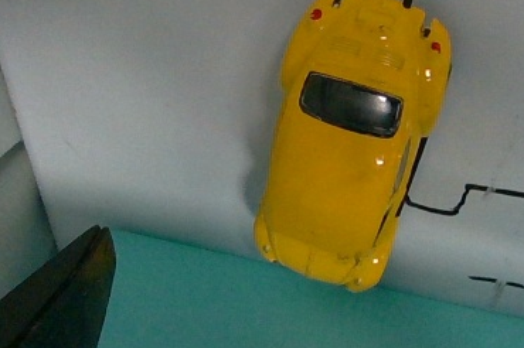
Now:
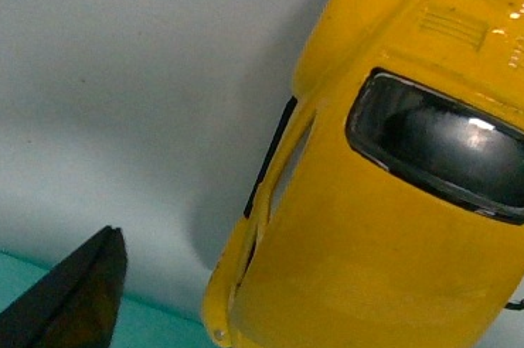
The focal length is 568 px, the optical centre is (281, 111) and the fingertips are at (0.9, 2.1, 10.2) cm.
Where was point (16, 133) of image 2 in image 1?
[128, 146]
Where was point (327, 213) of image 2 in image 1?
[295, 148]
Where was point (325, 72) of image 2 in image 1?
[290, 78]
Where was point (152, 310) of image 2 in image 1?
[230, 256]
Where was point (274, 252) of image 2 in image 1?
[277, 176]
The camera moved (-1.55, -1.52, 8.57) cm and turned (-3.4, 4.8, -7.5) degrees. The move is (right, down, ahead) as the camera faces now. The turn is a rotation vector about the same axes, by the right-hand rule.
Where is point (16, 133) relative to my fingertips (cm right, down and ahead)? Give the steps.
In image 1: (128, 146)
Lens distortion: small
With the camera's turn undone = (128, 146) rotated by (3.4, -4.8, 7.5) degrees = (75, 89)
Parallax in x = 75 - 16 = 59 px
Pixels from centre = 75 - 281 = -206 px
Depth = (focal length * move right - pixels from centre * move ahead) / parallax = (568 * (-1.55) - (-206) * 8.57) / 59 = (-880.4 - (-1765.42)) / 59 = 885.02 / 59 = 15.0 cm
Right of the camera = (x - centre x) * depth / focal length = (16 - 281) * 15.0 / 568 = -7.0 cm
Down from the camera = (y - centre y) * depth / focal length = (133 - 111) * 15.0 / 568 = 0.6 cm
From the fingertips = (right, down, depth) - fingertips = (-7.0, 0.6, 15.0) - (0.9, 2.1, 10.2) = (-7.9, -1.5, 4.8) cm
Between the fingers? no
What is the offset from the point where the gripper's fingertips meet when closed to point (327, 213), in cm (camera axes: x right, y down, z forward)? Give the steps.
In image 1: (295, 148)
Lens distortion: small
With the camera's turn undone = (295, 148) rotated by (3.4, -4.8, 7.5) degrees = (245, 113)
Parallax in y = 113 - 213 = -100 px
Pixels from centre = 113 - 111 = 2 px
Depth = (focal length * move down - pixels from centre * move ahead) / parallax = (568 * (-1.52) - 2 * 8.57) / (-100) = (-863.36 - 17.14) / (-100) = -880.5 / (-100) = 8.8 cm
Right of the camera = (x - centre x) * depth / focal length = (327 - 281) * 8.8 / 568 = 0.7 cm
Down from the camera = (y - centre y) * depth / focal length = (213 - 111) * 8.8 / 568 = 1.6 cm
From the fingertips = (right, down, depth) - fingertips = (0.7, 1.6, 8.8) - (0.9, 2.1, 10.2) = (-0.2, -0.5, -1.4) cm
Between the fingers? maybe
